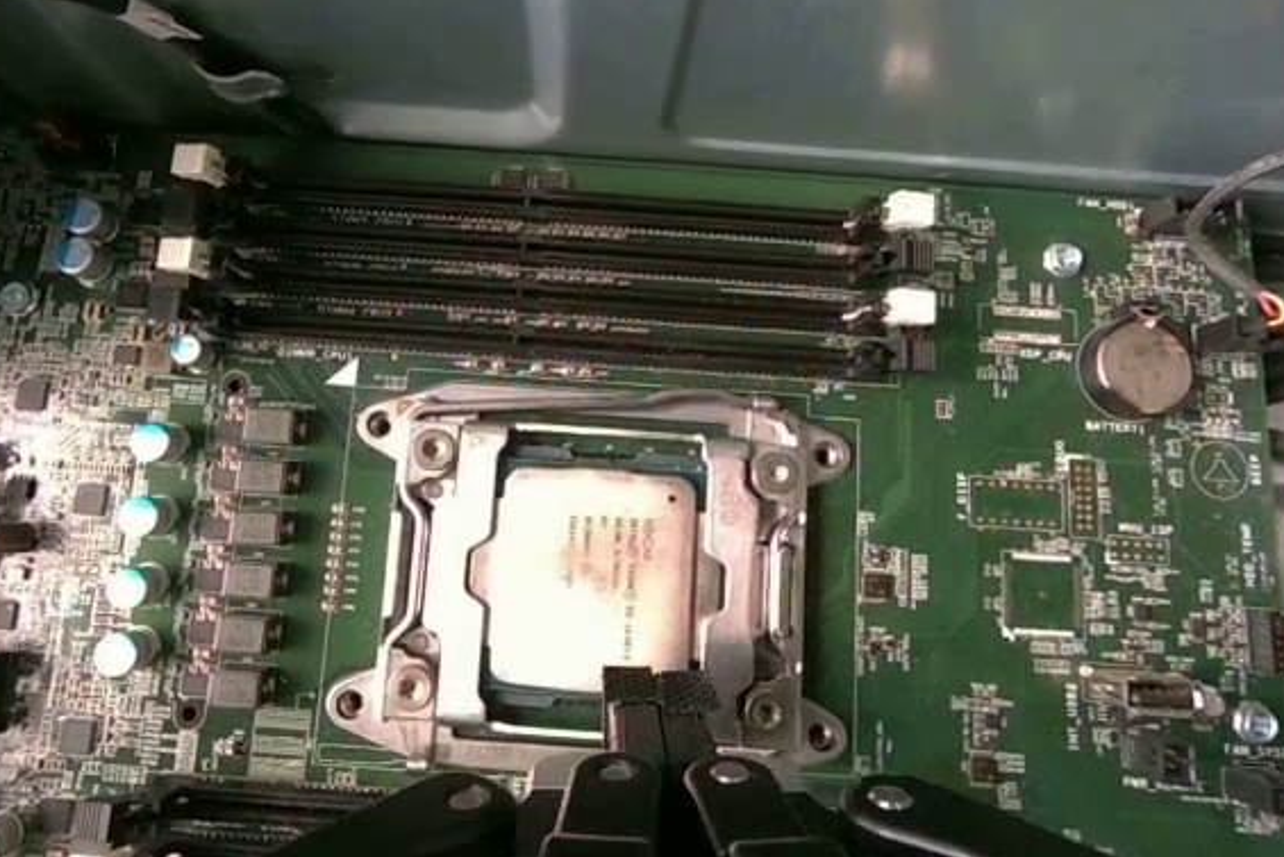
**After a top-bottom mirror of this image, would the part of the green circuit board near [1014, 542] sit in the left or right half?**
right

**If the green circuit board near [1014, 542] were pushed directly toward the centre of the photo, which way would it move in the image, left or right?**
left

